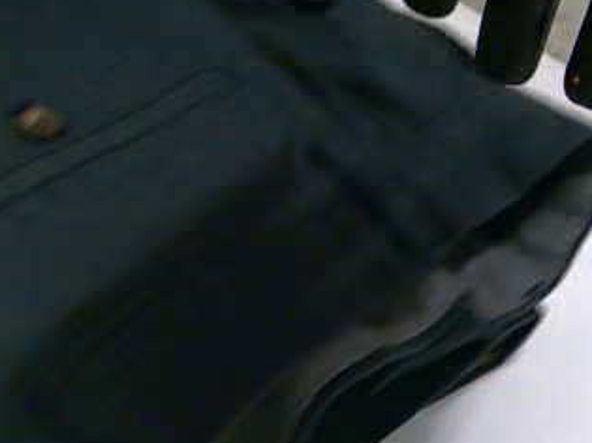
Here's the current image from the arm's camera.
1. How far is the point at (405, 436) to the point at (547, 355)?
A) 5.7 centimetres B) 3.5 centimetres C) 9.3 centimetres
C)
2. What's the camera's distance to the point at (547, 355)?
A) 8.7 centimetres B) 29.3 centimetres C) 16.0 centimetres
B)
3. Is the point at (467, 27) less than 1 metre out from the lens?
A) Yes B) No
A)
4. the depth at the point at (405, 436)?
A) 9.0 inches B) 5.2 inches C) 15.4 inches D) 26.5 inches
A)
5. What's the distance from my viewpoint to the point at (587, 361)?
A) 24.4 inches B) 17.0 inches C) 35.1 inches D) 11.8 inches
D)
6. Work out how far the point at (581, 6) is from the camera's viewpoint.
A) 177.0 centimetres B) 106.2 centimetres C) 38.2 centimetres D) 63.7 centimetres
D)
